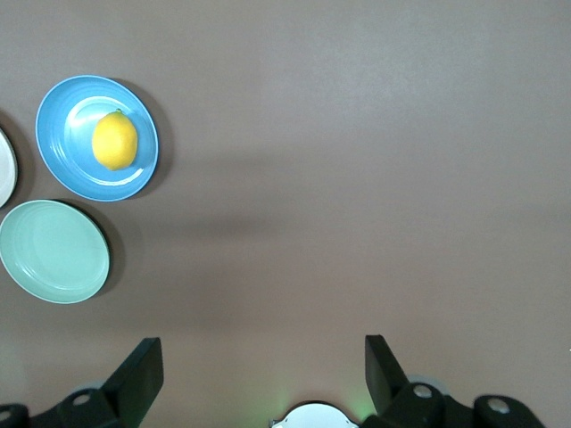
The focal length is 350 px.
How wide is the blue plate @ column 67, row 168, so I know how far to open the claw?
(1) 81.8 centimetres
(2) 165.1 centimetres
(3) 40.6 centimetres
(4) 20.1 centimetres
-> (4) 20.1 centimetres
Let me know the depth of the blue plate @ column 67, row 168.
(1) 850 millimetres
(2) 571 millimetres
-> (2) 571 millimetres
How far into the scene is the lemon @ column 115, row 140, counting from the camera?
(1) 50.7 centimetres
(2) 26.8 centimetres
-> (1) 50.7 centimetres
